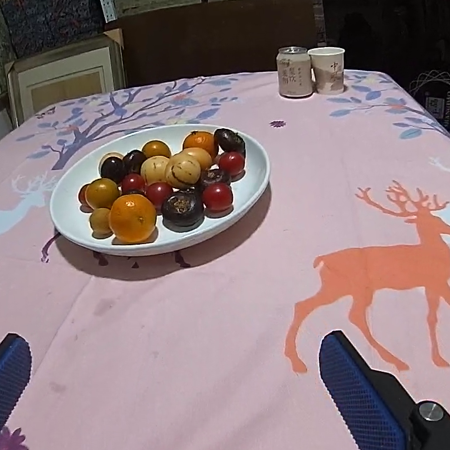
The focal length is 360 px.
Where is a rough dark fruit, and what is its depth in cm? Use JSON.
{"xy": [182, 209], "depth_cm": 35.9}
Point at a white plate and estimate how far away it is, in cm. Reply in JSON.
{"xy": [67, 209], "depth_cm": 41.7}
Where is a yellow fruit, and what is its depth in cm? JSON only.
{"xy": [152, 169], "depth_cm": 41.8}
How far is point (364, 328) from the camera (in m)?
0.24
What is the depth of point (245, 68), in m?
1.39
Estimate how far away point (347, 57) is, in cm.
117.1
